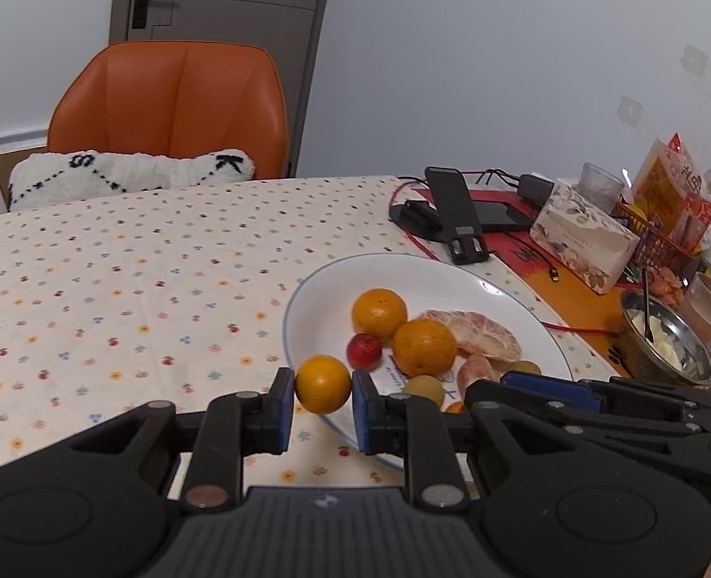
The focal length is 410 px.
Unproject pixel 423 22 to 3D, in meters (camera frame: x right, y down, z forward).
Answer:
(0.230, -0.830, 1.054)

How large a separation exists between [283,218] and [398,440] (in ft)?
1.165

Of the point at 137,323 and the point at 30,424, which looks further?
the point at 137,323

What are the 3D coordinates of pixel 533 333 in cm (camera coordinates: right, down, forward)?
(14.2, 3.5, 29.9)

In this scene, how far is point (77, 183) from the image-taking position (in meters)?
0.541

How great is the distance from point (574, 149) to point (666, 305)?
0.539m

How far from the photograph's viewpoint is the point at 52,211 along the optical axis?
344 millimetres

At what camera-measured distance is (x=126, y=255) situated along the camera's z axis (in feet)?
1.037

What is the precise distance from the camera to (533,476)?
2.48 inches

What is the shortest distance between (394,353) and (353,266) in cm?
8.0

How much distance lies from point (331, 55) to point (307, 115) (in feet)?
1.068

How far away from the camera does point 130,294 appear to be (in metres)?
0.279

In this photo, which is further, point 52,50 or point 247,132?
point 52,50

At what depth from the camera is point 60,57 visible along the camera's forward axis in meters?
0.995

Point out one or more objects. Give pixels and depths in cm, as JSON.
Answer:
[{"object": "white plate", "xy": [501, 298], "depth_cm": 32.3}, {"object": "small orange", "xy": [323, 385], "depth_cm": 14.6}]

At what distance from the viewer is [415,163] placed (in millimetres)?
1235

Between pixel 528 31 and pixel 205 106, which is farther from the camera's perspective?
pixel 528 31

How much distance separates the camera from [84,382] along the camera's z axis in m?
0.206
